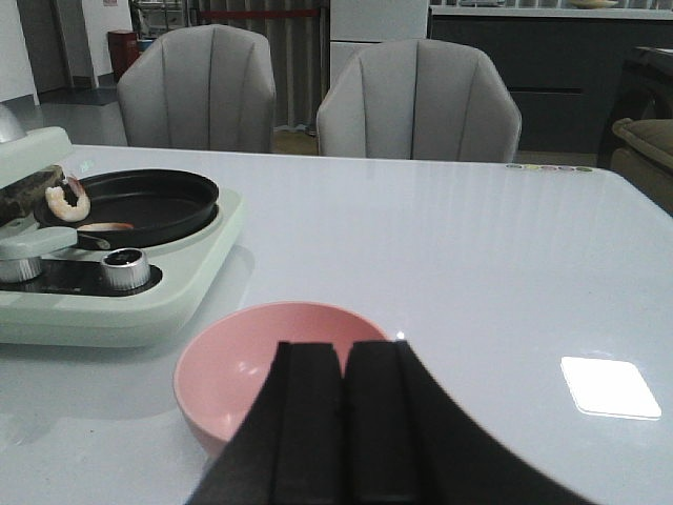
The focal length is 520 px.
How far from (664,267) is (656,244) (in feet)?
0.195

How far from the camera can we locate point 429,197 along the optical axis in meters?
0.735

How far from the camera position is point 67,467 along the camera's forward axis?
1.042ft

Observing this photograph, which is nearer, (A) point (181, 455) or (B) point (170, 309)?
(A) point (181, 455)

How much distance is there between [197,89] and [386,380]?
1599 mm

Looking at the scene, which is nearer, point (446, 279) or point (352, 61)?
point (446, 279)

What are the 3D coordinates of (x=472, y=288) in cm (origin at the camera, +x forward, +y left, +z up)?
(51.4, -13.8, -4.8)

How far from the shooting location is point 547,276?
540mm

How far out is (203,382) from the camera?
0.331m

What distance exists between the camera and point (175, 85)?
5.098ft

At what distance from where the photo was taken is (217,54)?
1.524 metres

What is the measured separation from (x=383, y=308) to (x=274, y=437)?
1.325 feet

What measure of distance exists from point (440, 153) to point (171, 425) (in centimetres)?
107.8

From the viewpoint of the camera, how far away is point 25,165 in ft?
1.196

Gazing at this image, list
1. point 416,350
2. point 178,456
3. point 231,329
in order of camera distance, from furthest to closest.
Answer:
point 416,350, point 231,329, point 178,456

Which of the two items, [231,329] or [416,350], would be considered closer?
[231,329]

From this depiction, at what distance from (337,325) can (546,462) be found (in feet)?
0.527

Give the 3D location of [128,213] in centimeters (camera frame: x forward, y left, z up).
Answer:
(53.3, 21.0, 2.8)

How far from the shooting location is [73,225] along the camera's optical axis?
493 millimetres

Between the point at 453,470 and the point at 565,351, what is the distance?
1.317ft

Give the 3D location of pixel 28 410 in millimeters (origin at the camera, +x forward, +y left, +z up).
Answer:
(358, 209, -117)

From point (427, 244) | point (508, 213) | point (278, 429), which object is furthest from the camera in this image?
point (508, 213)

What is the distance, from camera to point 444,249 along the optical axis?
588 millimetres
